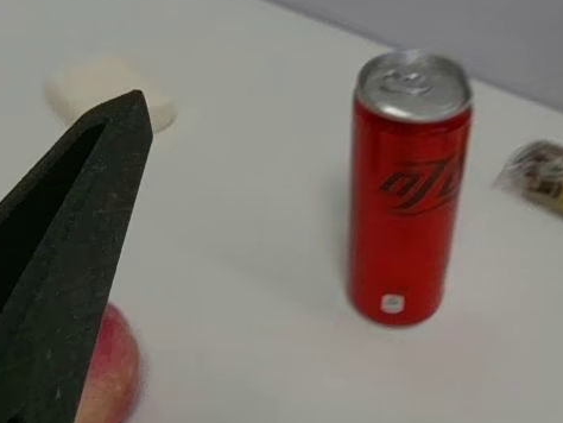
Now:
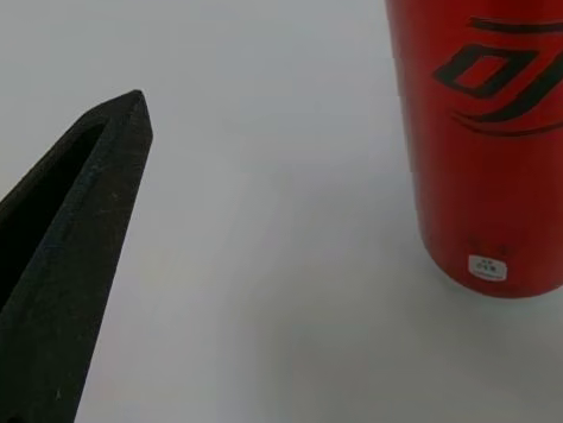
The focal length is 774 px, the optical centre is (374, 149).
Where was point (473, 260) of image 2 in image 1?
[385, 299]
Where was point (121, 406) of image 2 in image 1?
[186, 403]
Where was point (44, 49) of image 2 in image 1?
hidden
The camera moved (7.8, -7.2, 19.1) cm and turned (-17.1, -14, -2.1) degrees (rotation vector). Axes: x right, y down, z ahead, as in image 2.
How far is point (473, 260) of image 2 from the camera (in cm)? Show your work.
Match in image 1: (385, 299)
Lens distortion: small
With the camera's turn undone = (385, 299) rotated by (17.1, 14, 2.1) degrees = (577, 70)
Disparity in y = 70 − 260 = -190 px
Pixels from centre = 70 − 149 = -79 px
Depth = (focal length × move down − pixels from centre × move ahead) ÷ disparity = (774 × (-7.2) − (-79) × 19.1) ÷ (-190) = (-5572.8 − (-1508.9)) ÷ (-190) = -4063.9 ÷ (-190) = 21.4 cm
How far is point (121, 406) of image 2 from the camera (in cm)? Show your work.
Match in image 1: (186, 403)
Lens distortion: small
With the camera's turn undone = (186, 403) rotated by (17.1, 14, 2.1) degrees = (380, 156)
Disparity in x = 380 − 121 = 259 px
Pixels from centre = 380 − 374 = 6 px
Depth = (focal length × move right − pixels from centre × move ahead) ÷ disparity = (774 × 7.8 − 6 × 19.1) ÷ 259 = (6037.2 − 114.6) ÷ 259 = 5922.6 ÷ 259 = 22.9 cm
